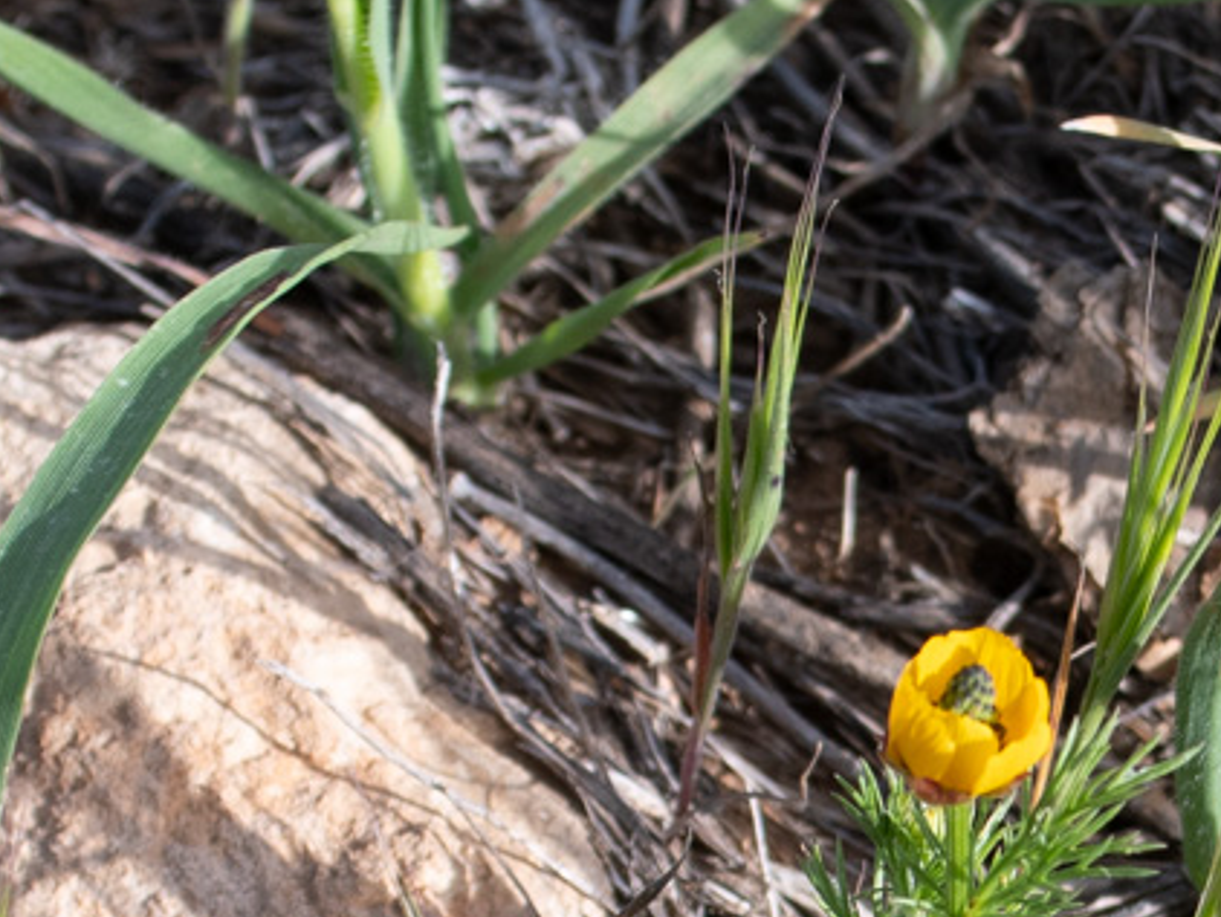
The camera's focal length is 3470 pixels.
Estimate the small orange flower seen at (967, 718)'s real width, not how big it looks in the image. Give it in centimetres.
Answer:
Somewhere near 1.6 centimetres.
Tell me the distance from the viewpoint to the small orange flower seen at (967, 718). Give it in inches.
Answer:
It's roughly 13.7 inches from the lens.
